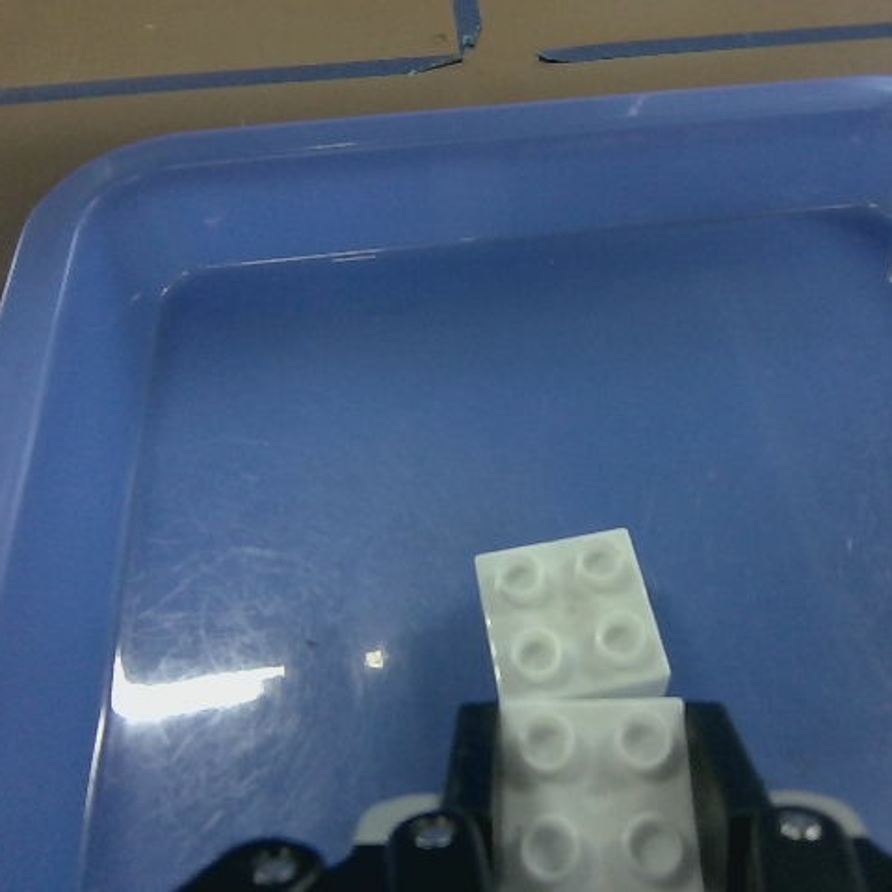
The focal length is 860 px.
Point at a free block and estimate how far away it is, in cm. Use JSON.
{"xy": [571, 610], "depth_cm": 16.6}
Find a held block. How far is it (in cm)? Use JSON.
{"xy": [591, 798], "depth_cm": 14.0}
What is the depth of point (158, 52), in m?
0.32
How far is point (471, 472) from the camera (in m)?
0.21
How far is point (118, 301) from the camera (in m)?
0.23
